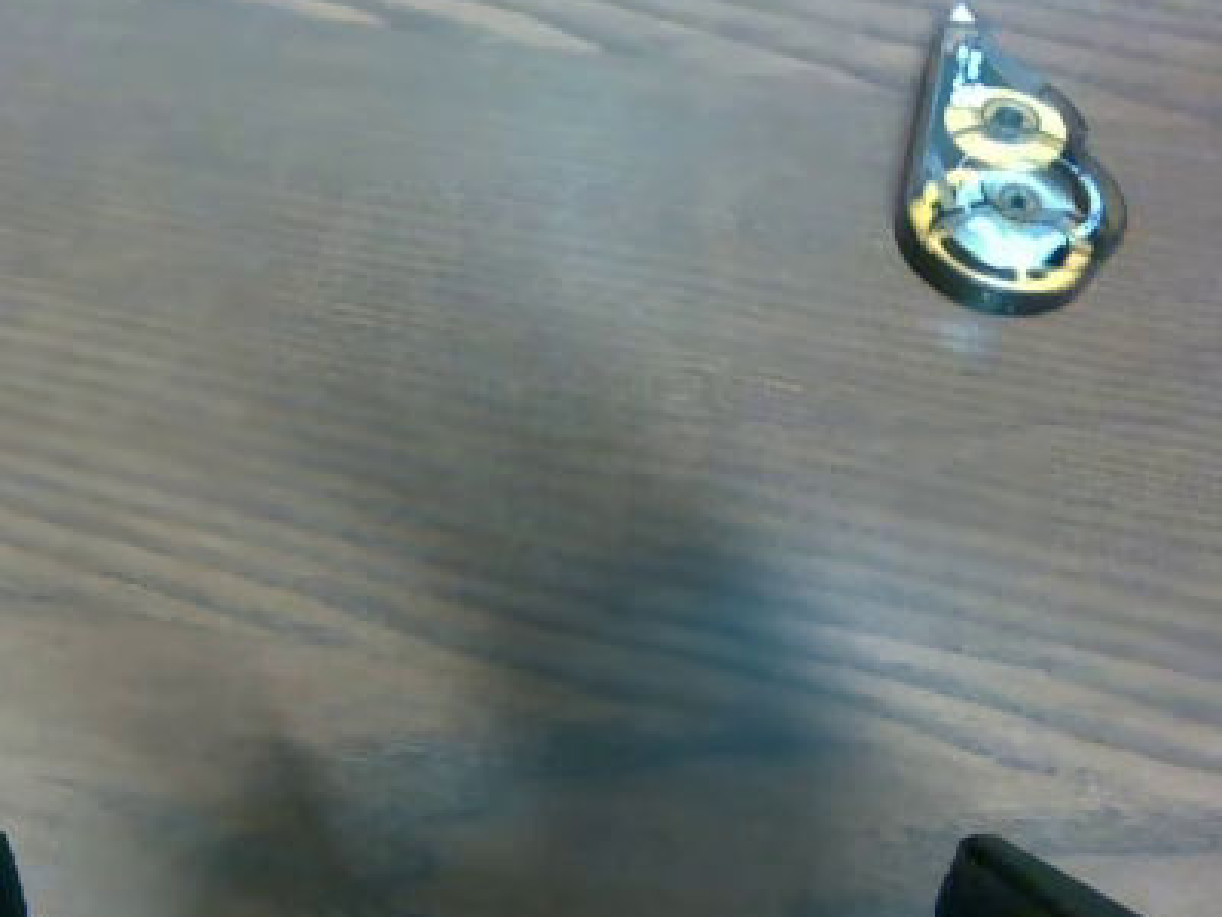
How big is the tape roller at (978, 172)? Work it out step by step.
Physical span ≈ 5.7 cm
Edge pixels: (918, 116), (1090, 277)
Apparent span = √((1090 - 918)² + (277 - 116)²) = 236 px
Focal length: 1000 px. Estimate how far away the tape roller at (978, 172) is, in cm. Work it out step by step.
Depth = focal length · physical span / apparent span = 1000 · 5.7 / 236 = 24.2 cm
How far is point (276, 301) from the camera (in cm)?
22.8
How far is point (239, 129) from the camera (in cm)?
25.4
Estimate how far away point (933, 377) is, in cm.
21.8
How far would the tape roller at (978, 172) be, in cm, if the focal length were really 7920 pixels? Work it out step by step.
Depth = focal length · physical span / apparent span = 7920 · 5.7 / 236 = 191.3 cm
